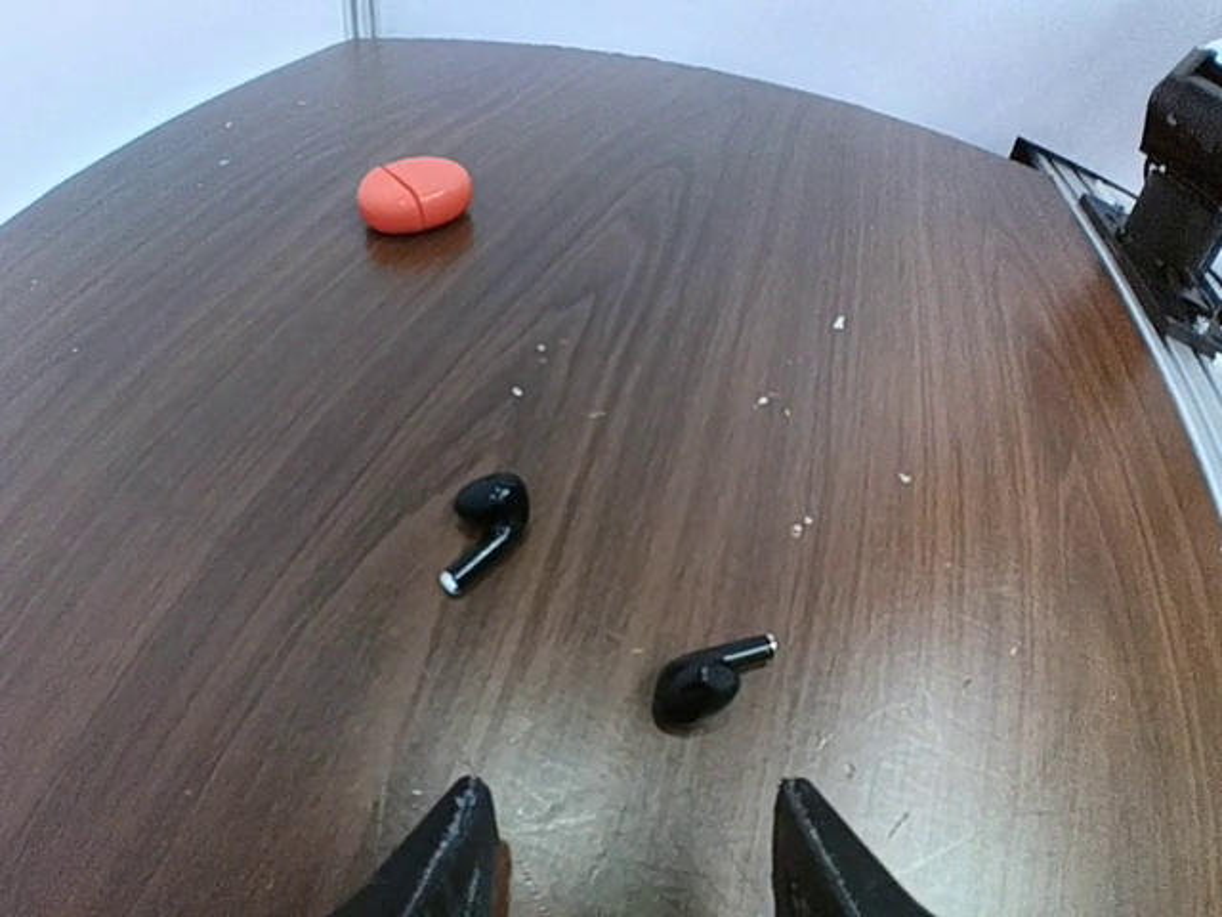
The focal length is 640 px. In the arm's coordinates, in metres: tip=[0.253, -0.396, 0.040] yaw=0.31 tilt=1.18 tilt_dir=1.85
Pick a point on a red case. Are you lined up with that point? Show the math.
Red case: pixel (415, 193)
Going straight down, the gripper lands at: (624, 839)
Error right in the image ≈ -0.089 m
Error up in the image ≈ 0.217 m
Image right, in the arm's axes = (cos(yaw), sin(yaw)) = (cos(0.31), sin(0.31)) = (0.952, 0.305)
Image up, in the arm's axes = (-sin(yaw), cos(yaw)) = (-0.305, 0.952)
Move = error right × image right + error up × image up = -0.089 × (0.952, 0.305) + 0.217 × (-0.305, 0.952) = (-0.151, 0.179) m
Target = tip + move = (0.253, -0.396) + (-0.151, 0.179) = (0.102, -0.217) m
Distance to move = √((-0.151)² + 0.179²) = 0.234 m
Lined up (within 0.02 m)? 0.234 ≥ 0.02, so no
